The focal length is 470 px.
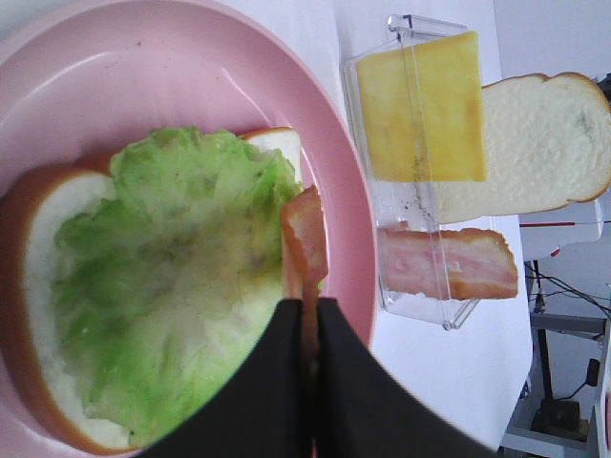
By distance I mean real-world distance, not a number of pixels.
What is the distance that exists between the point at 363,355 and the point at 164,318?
8.7 centimetres

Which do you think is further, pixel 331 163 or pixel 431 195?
pixel 431 195

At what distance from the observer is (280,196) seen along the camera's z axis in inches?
7.72

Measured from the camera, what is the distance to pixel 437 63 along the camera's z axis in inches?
10.43

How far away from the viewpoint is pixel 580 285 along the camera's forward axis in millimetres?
2936

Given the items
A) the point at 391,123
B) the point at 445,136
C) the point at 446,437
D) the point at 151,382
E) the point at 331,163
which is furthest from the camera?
the point at 391,123

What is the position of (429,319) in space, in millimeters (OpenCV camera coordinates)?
(82, 73, 309)

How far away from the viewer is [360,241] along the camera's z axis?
26.0 cm

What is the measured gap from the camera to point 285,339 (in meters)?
0.094

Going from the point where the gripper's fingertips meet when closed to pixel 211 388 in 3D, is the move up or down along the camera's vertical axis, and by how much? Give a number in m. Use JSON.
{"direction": "down", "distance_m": 0.034}

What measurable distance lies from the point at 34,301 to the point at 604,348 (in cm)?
190.1

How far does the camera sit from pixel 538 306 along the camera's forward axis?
3.108m

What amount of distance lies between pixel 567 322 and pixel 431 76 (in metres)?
2.841

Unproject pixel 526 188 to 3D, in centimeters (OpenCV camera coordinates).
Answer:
(16.8, -1.5, 35.8)

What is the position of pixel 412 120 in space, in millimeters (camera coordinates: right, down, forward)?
(65, -52, 281)

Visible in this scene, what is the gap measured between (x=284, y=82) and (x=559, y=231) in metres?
1.711

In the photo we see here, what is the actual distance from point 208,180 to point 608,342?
6.204 feet

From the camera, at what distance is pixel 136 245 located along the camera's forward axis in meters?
0.148

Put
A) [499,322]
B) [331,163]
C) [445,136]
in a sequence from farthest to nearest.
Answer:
[499,322] > [445,136] > [331,163]

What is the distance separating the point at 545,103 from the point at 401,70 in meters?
0.131

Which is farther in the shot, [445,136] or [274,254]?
[445,136]

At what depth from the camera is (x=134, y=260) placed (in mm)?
147

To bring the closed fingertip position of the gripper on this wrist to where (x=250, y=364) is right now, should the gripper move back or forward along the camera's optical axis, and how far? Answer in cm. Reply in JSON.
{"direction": "back", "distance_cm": 3.5}

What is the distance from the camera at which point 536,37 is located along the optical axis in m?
0.601

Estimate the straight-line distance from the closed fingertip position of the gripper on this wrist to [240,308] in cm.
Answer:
6.5

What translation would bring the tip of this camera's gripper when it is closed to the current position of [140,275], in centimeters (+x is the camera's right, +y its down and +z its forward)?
(-5.1, -1.1, 2.6)

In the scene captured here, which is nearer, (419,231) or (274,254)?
(274,254)
